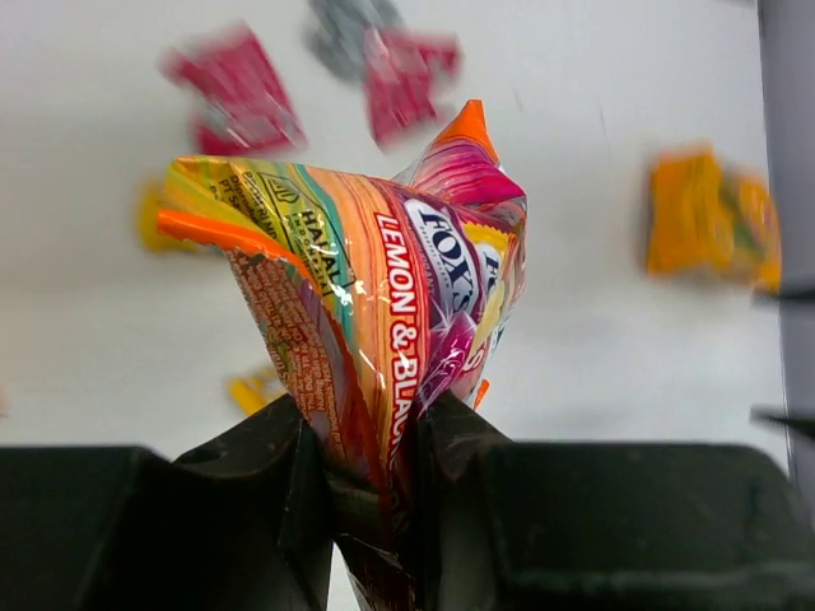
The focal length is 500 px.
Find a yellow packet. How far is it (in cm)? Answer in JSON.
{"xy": [715, 217], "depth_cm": 50.5}
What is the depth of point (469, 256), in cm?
10.7
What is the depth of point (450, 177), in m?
0.143
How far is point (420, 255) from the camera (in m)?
0.097
